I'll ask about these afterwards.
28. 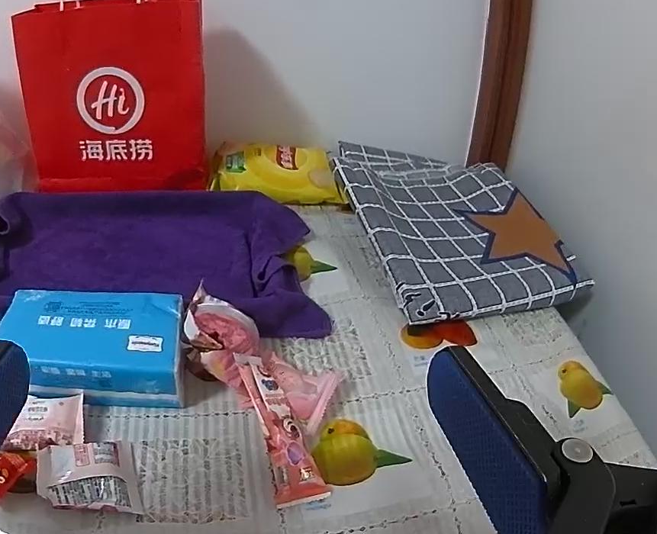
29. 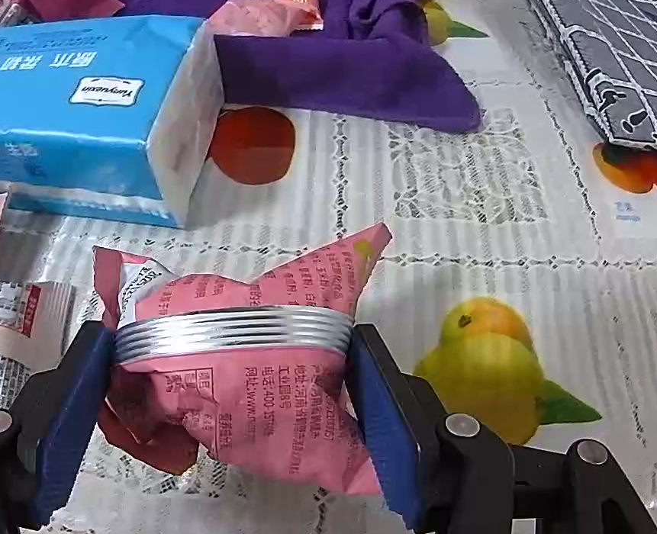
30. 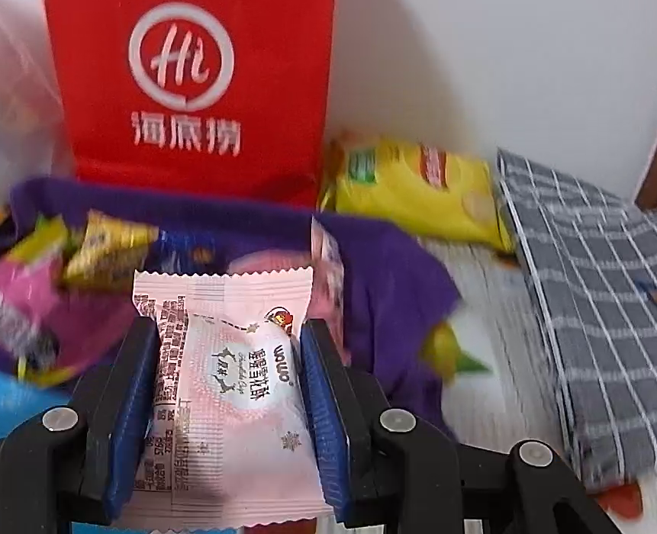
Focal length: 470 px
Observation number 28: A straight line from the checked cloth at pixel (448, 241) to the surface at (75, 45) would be 19.4 inches long.
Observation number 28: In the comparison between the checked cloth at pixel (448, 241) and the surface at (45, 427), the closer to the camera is the surface at (45, 427).
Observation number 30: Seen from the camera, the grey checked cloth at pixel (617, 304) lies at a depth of 14.7 inches.
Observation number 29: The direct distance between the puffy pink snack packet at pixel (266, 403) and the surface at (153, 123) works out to 4.0 inches.
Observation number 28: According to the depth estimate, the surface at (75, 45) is 16.8 inches from the camera.
